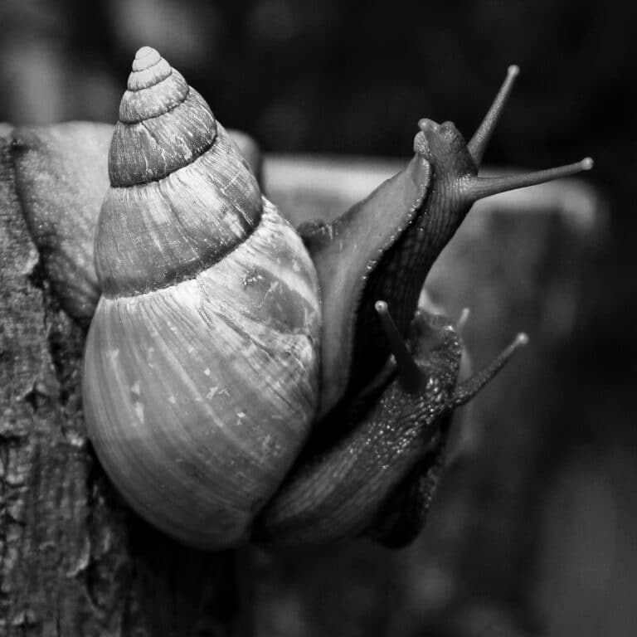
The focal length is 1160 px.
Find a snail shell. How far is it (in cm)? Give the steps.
Position in the image: (195, 321)
Endpoints: (153, 51), (216, 545)
Size in the image = √((216 - 153)² + (545 - 51)²) = 498 px
Physical size ≈ 9.7 cm
Depth = focal length · physical size / size in the image = 1160 · 9.7 / 498 = 22.6 cm
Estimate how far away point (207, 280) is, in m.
0.227
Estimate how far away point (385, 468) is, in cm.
24.5
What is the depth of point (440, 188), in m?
0.235
